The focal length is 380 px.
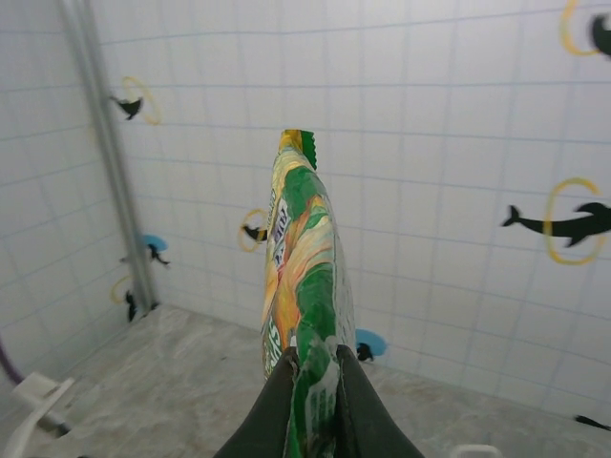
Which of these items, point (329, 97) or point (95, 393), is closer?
point (329, 97)

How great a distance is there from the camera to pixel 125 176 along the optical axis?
2.745 feet

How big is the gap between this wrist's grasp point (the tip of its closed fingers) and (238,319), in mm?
819

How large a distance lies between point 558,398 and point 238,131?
0.721 m

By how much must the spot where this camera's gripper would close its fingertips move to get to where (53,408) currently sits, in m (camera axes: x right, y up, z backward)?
(-0.199, -0.104, -0.190)

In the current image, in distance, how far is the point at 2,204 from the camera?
2.114 feet

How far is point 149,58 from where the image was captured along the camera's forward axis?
27.25 inches

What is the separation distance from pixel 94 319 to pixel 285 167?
2.901ft

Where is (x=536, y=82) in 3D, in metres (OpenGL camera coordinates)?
(0.290, 0.188, -0.471)

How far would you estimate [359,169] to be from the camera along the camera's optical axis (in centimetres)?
61.4

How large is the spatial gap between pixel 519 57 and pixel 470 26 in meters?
0.075

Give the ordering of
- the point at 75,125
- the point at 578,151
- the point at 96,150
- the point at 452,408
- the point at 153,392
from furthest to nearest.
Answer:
1. the point at 96,150
2. the point at 75,125
3. the point at 153,392
4. the point at 452,408
5. the point at 578,151

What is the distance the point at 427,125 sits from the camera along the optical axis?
54.5 cm

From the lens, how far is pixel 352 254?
2.240 ft

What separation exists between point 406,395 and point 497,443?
6.03 inches

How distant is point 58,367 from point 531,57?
100.7cm

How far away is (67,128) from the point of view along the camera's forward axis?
0.724m

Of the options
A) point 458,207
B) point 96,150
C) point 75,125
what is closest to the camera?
point 458,207

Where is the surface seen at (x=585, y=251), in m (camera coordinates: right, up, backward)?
(0.391, -0.031, -0.522)

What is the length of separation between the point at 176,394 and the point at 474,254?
0.576 metres

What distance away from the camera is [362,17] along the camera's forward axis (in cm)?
52.4

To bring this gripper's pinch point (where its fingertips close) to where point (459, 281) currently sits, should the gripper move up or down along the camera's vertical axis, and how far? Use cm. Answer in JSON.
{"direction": "down", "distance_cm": 5.2}

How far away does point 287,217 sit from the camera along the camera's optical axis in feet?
0.418

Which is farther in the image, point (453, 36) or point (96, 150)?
point (96, 150)

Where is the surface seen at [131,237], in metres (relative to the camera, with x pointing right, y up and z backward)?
(-0.420, -0.018, -0.879)

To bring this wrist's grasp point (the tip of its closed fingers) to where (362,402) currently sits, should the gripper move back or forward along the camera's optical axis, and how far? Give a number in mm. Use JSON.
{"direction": "back", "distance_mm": 30}

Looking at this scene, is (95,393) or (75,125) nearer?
(95,393)
